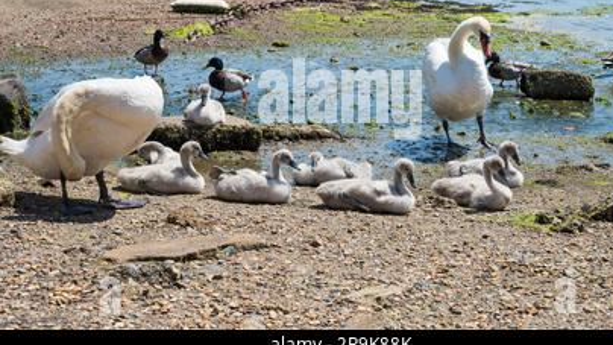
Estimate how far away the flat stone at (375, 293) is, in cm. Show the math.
Edge pixels: (347, 295), (404, 289)
Physical size ≈ 38.4 cm
Size in the image = sqrt((404 - 347)^2 + (295 - 289)^2) = 57 px
Focal length ≈ 1180 px
Depth = focal length * physical size / size in the image = 1180 * 38.4 / 57 = 794.9 cm
